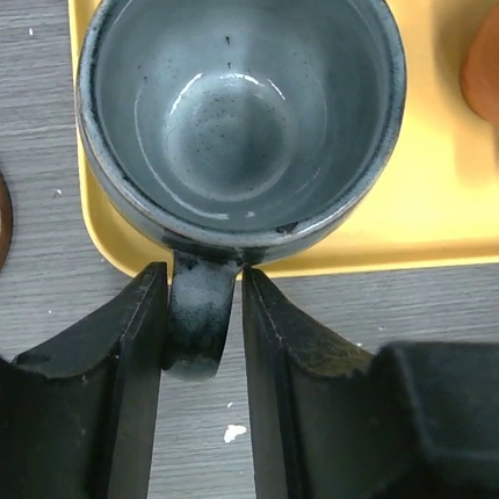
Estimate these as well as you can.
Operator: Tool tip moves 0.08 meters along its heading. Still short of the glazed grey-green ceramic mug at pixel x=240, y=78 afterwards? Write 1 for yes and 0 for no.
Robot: 0
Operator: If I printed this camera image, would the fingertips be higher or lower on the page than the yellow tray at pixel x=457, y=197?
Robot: Lower
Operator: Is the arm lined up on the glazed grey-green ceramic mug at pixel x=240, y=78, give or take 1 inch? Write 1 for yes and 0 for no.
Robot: 0
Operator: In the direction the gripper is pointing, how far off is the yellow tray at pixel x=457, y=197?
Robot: Approximately 0.051 meters
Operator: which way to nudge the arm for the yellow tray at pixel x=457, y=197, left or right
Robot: Right
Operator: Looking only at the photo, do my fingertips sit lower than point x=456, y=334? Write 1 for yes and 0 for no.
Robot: 0
